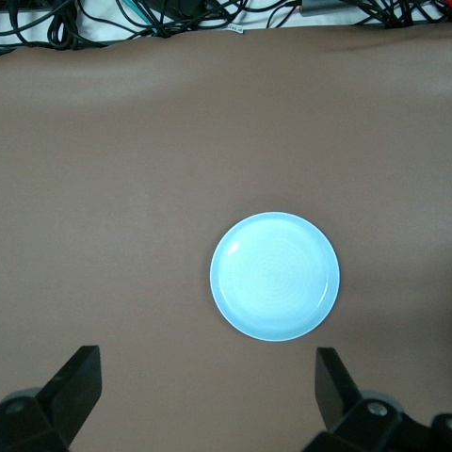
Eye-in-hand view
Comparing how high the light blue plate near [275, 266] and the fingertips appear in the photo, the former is higher.
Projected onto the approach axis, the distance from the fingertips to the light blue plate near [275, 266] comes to 37.5 cm.
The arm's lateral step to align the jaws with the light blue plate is 7.5 cm right.
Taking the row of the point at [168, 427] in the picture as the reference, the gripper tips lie above it.
